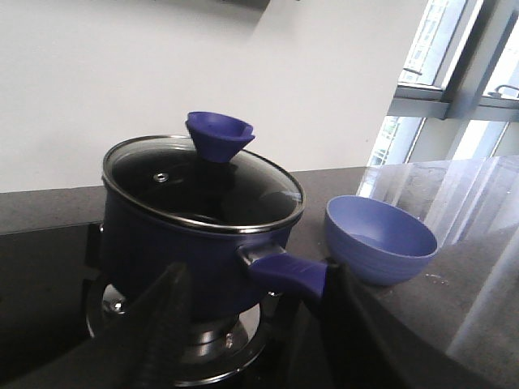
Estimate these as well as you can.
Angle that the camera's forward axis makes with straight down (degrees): 64°
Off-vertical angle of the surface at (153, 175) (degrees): 80°
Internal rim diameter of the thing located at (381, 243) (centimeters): 14.0 cm
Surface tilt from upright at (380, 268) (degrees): 14°
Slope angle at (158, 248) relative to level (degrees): 87°
